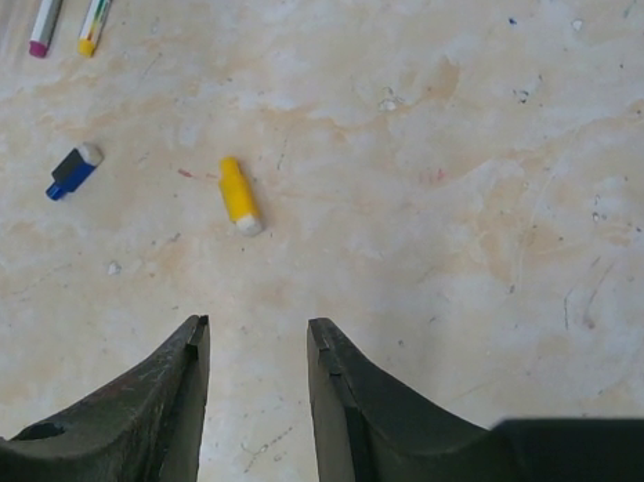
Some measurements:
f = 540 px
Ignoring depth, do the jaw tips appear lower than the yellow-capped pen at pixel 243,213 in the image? yes
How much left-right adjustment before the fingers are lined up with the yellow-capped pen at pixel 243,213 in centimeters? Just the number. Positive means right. -1.0
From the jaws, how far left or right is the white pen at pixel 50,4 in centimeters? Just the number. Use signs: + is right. -14.0
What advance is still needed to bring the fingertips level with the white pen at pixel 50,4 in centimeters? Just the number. 27.0
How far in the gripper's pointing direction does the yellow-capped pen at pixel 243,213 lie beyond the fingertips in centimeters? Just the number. 10.4
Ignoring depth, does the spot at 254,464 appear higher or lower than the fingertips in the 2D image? lower
